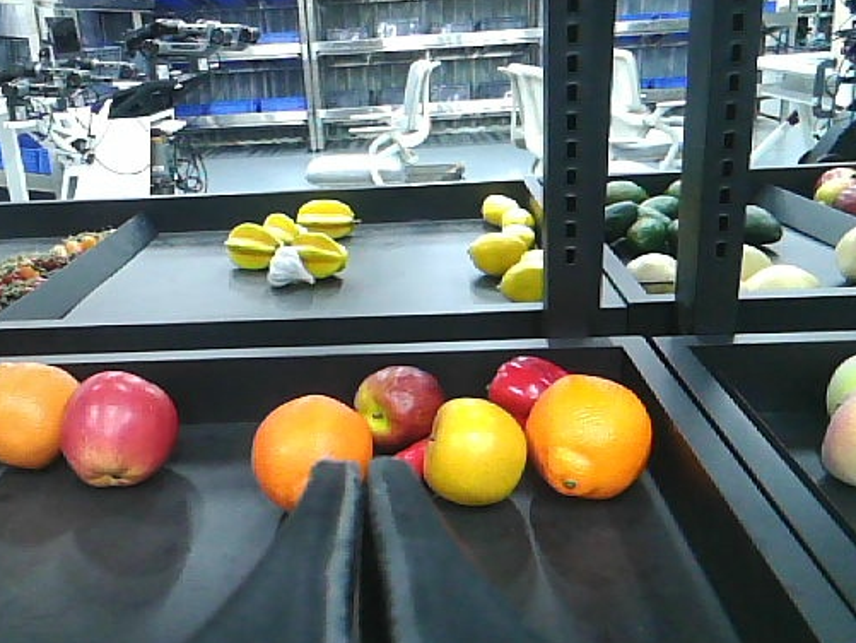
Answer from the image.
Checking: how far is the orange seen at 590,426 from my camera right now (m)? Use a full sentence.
From where the picture was taken, the orange seen at 590,426 is about 0.628 metres away.

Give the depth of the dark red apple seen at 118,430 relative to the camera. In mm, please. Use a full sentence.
The distance from the camera to the dark red apple seen at 118,430 is 686 millimetres.

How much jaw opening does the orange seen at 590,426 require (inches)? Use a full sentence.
From the image, the width of the orange seen at 590,426 is estimated at 3.7 inches.

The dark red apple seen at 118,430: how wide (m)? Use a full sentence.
The real-world width of the dark red apple seen at 118,430 is close to 0.093 metres.

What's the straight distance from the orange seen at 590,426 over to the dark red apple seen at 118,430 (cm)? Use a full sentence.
In the real scene, the orange seen at 590,426 and the dark red apple seen at 118,430 are separated by 37.0 centimetres, point to point.

